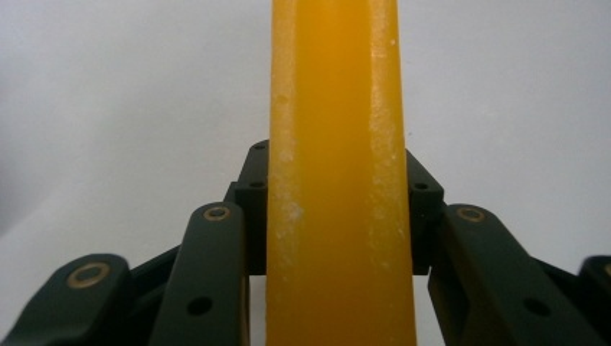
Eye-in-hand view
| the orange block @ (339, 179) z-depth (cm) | 7.3 |
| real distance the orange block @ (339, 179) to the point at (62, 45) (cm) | 17.5 |
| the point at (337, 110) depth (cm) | 7.6 |
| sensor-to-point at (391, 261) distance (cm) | 7.0 |
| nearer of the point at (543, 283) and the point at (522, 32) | point at (543, 283) |
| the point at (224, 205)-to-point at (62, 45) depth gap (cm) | 8.2 |
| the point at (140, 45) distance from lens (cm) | 16.8 |
